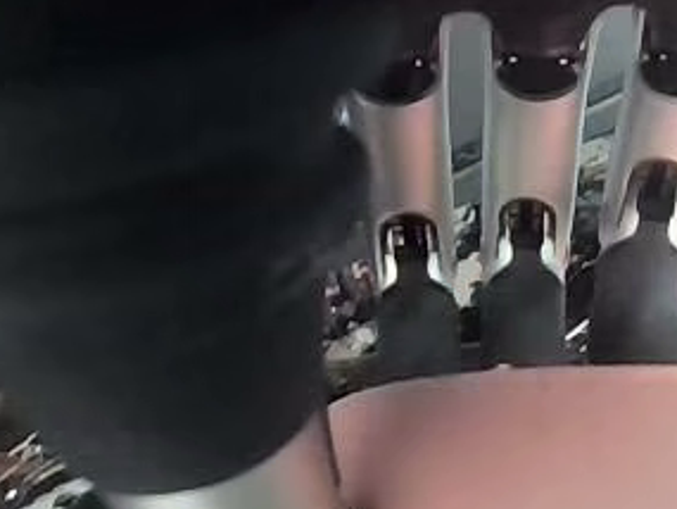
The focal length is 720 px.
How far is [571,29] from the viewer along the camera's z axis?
0.125 meters

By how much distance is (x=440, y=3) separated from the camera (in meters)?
0.075

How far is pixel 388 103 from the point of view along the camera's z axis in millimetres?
134

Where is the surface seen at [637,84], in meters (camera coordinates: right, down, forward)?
(0.048, -0.028, 0.117)

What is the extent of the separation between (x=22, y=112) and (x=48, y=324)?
1.7cm

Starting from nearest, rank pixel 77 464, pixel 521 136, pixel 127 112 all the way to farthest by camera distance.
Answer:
pixel 127 112, pixel 77 464, pixel 521 136

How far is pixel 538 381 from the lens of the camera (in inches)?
3.06

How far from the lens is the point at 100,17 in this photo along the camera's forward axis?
1.91 inches

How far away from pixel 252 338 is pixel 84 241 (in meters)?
0.015

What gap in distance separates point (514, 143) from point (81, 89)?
0.102 metres

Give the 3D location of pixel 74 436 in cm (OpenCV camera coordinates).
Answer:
(-2.4, 1.7, 6.8)

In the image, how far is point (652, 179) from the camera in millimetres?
115

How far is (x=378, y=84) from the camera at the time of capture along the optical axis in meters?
0.128

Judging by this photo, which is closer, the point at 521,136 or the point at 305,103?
the point at 305,103

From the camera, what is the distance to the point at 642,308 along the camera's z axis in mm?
114

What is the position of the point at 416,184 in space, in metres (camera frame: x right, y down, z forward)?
(0.015, -0.013, 0.142)

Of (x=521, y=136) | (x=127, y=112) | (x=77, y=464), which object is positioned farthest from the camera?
(x=521, y=136)

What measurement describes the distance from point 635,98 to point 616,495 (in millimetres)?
76

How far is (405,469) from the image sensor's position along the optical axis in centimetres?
8.7

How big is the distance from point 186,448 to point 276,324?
0.051 feet

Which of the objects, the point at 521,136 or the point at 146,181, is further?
the point at 521,136
